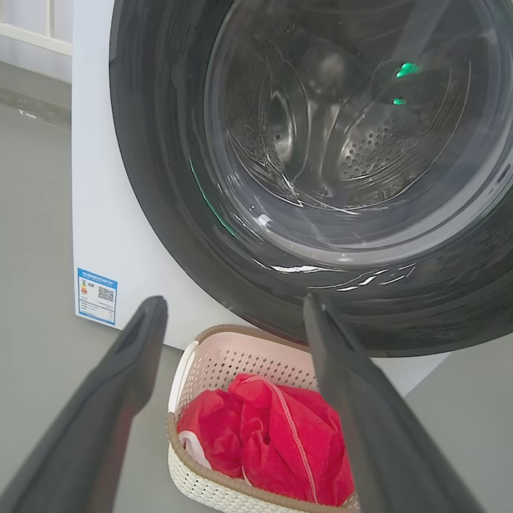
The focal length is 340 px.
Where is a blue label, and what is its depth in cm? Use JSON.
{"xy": [97, 296], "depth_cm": 59.7}
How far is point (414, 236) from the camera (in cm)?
44.0
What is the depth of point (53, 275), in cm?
68.2
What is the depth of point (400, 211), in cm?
44.3
